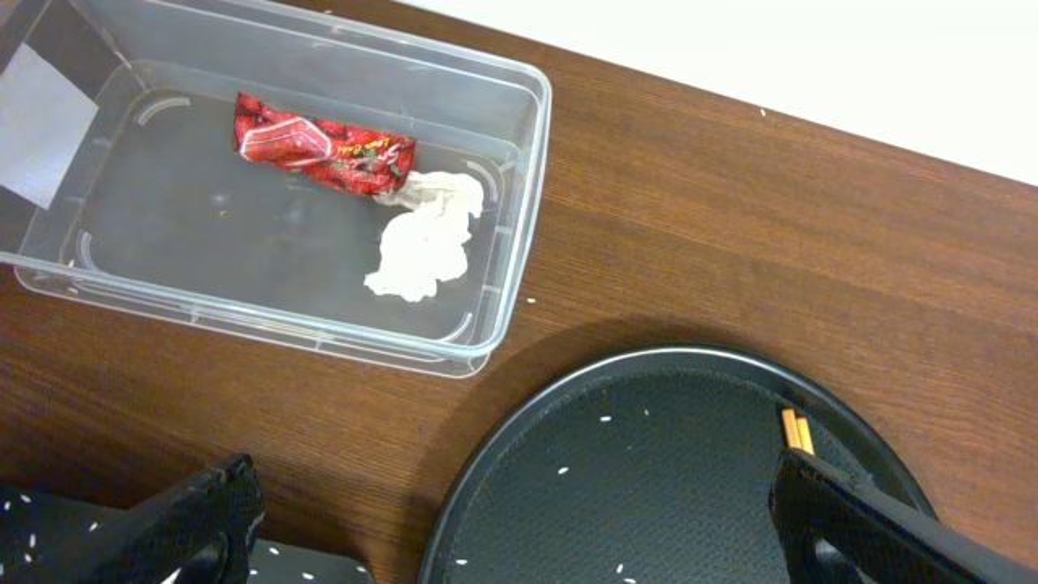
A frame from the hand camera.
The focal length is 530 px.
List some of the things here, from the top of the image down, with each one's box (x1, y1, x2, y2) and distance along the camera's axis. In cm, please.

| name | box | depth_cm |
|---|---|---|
| clear plastic bin | [0, 0, 551, 376] | 37.7 |
| red snack wrapper | [234, 92, 415, 195] | 38.1 |
| crumpled white tissue | [365, 170, 483, 302] | 36.2 |
| black speckled tray | [418, 346, 934, 584] | 36.6 |
| small yellow stick | [782, 409, 801, 448] | 38.4 |

